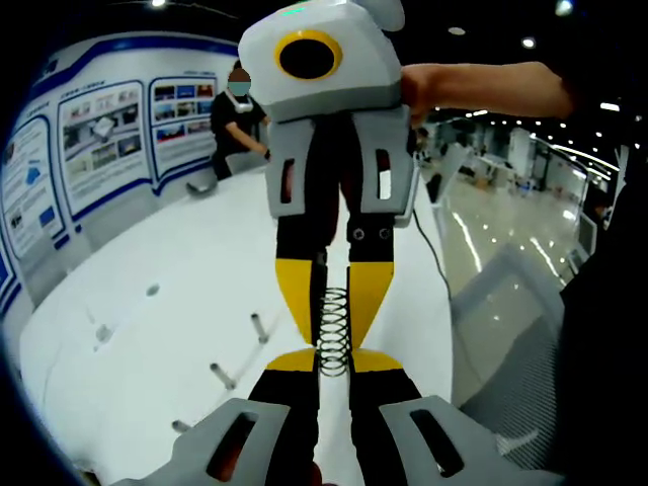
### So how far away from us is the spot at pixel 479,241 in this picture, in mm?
2163

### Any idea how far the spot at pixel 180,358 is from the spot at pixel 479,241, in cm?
285.0

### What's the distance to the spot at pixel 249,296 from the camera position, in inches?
14.8

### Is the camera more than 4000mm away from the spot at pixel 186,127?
no

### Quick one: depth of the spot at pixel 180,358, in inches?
9.6

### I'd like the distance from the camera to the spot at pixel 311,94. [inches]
3.3

